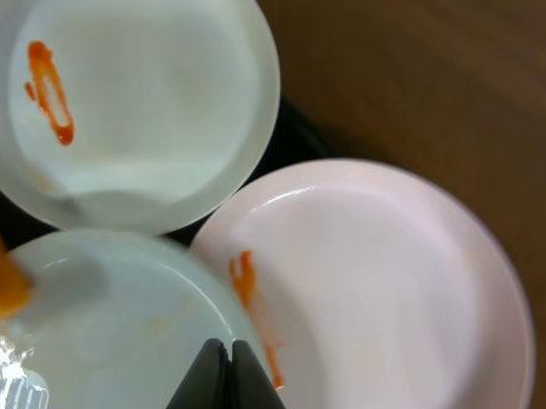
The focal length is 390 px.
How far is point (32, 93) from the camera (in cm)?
24.9
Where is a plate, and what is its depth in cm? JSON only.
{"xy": [390, 315], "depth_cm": 23.9}
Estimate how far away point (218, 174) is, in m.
0.241
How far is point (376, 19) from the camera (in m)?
0.309
